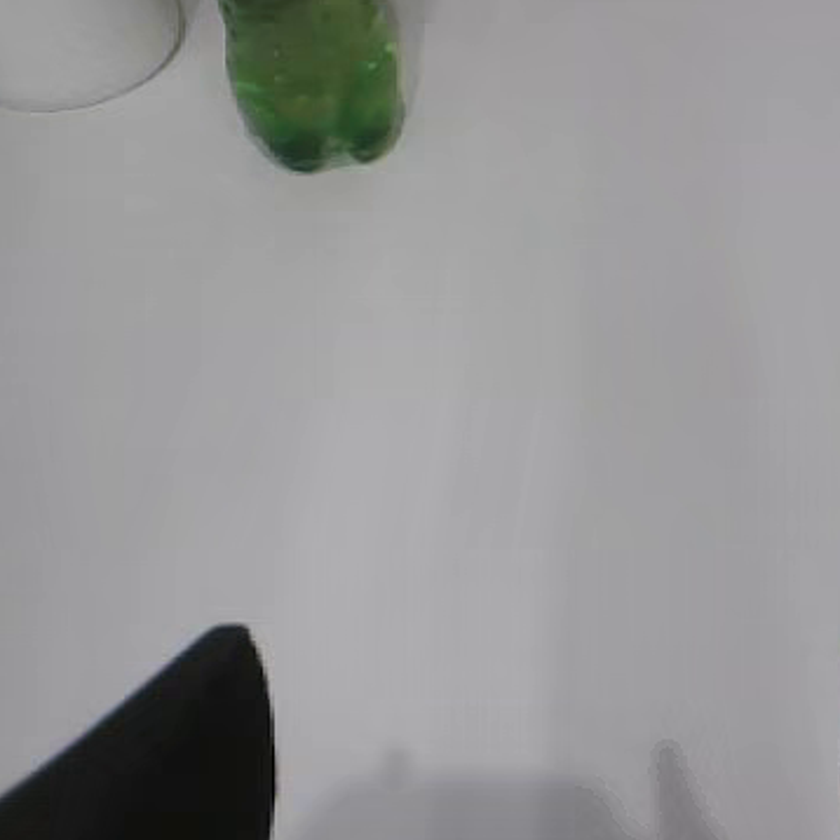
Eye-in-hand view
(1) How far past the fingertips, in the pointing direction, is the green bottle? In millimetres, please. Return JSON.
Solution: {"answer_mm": 290}
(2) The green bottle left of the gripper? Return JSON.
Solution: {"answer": true}
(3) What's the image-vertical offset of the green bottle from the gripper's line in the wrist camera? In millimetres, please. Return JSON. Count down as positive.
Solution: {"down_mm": -48}
